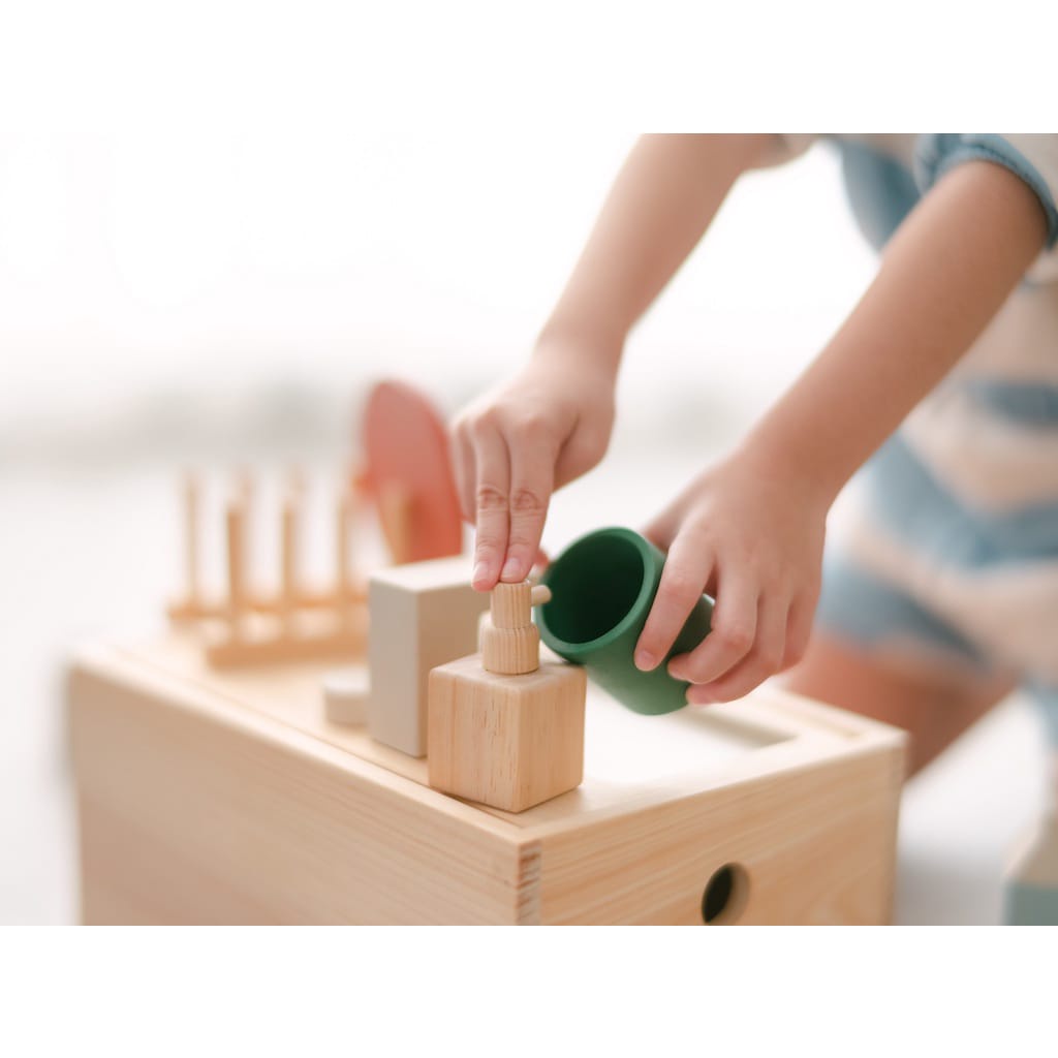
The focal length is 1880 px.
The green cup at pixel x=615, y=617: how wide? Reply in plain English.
Probably around 62 mm.
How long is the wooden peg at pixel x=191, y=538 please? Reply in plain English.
That's around 72 mm.
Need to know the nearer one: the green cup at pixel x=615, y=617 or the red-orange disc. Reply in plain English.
It looks like the green cup is nearer.
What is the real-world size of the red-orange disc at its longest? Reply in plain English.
I'd put the red-orange disc at 86 mm.
